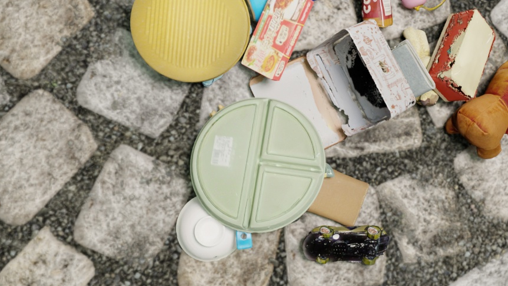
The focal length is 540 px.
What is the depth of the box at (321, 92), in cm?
97.7
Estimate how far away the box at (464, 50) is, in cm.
100.8
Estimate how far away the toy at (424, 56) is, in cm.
103.5
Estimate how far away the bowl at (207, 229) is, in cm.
92.0
